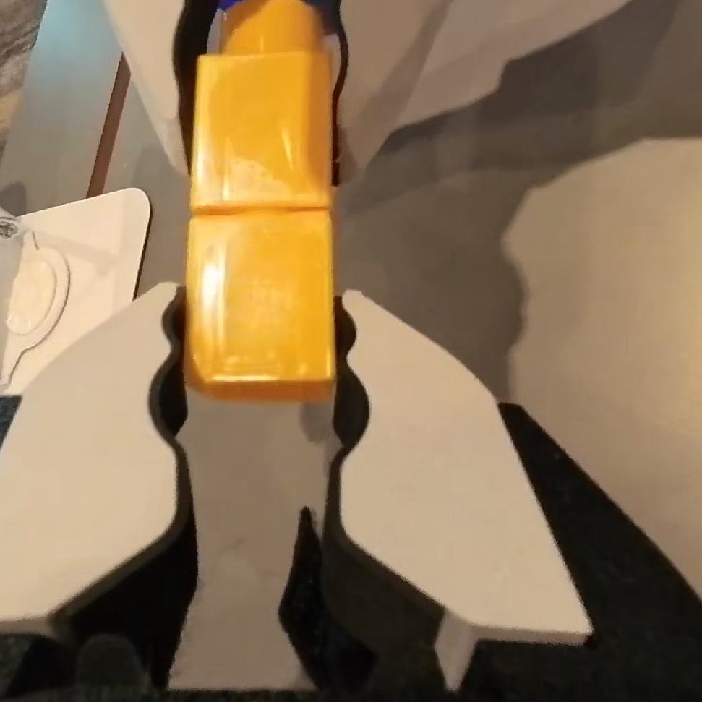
How far is the surface at (28, 270) from where the picture was taken? Measure in centimetres. A rough figure will do. Tell me briefly.
Looks like 43 centimetres.
i need the depth for the surface at (142, 364)
Measure in centimetres. A rough figure will do. Tell me briefly.
Roughly 10 centimetres from the viewpoint.
Is the surface at (108, 285) more remote from the camera than the surface at (275, 635)?
yep
How far off is the surface at (28, 270) from the surface at (108, 285)? Measure in centimetres. A rough figure will do. Tell me briefly.
Estimated: 10 centimetres.
Depth of the surface at (298, 275) from the viewer? Measure in centimetres. A rough figure will do. Tell me briefly.
I'd say 12 centimetres.
i need the depth for the surface at (101, 131)
Measure in centimetres. A rough figure will do. Tell me briefly.
Somewhere near 46 centimetres.
